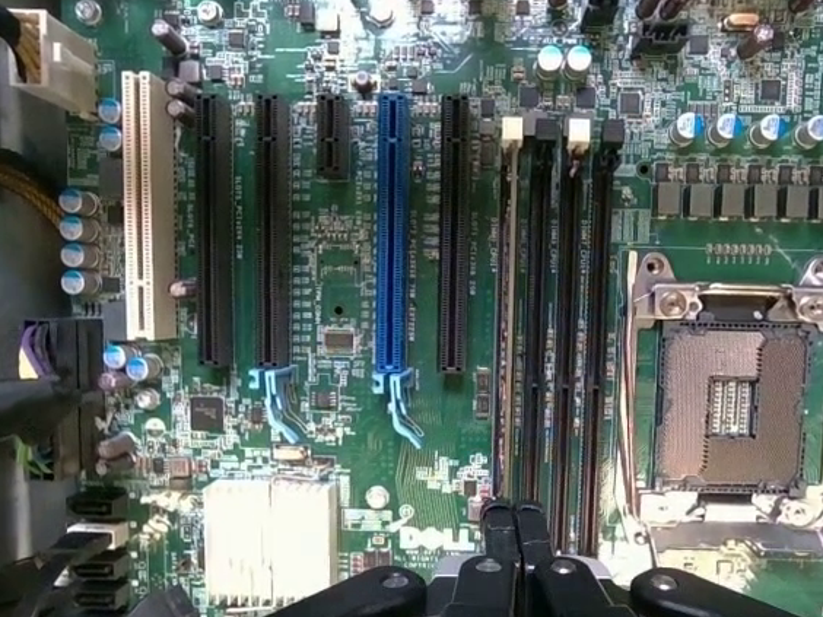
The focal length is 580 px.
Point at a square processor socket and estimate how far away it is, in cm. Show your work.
Location: (734, 378)
Endpoints: (727, 492), (736, 322)
Apparent size = √((736 − 727)² + (492 − 322)²) = 170 px
Real size ≈ 5.8 cm
Depth = focal length × real size ÷ apparent size = 580 × 5.8 ÷ 170 = 19.8 cm
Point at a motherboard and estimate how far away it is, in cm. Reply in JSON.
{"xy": [416, 258], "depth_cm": 19.5}
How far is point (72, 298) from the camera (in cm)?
19.8
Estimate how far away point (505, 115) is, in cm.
19.1
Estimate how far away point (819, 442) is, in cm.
19.6
